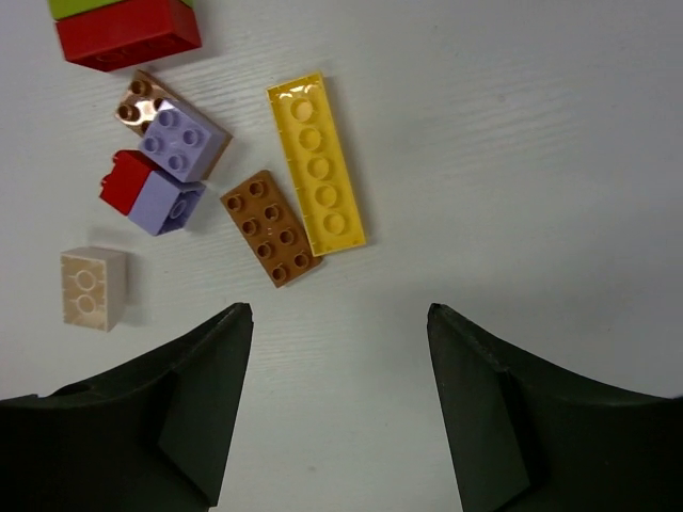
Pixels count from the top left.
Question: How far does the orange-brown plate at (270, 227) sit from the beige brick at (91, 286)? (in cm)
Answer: About 11.8 cm

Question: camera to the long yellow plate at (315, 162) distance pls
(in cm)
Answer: About 23.1 cm

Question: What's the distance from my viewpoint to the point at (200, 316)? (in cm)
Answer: About 27.1 cm

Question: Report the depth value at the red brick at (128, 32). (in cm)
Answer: About 20.7 cm

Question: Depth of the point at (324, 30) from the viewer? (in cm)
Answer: About 22.3 cm

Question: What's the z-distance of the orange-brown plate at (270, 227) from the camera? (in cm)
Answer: About 24.3 cm

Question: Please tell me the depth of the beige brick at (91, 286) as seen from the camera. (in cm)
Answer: About 25.5 cm

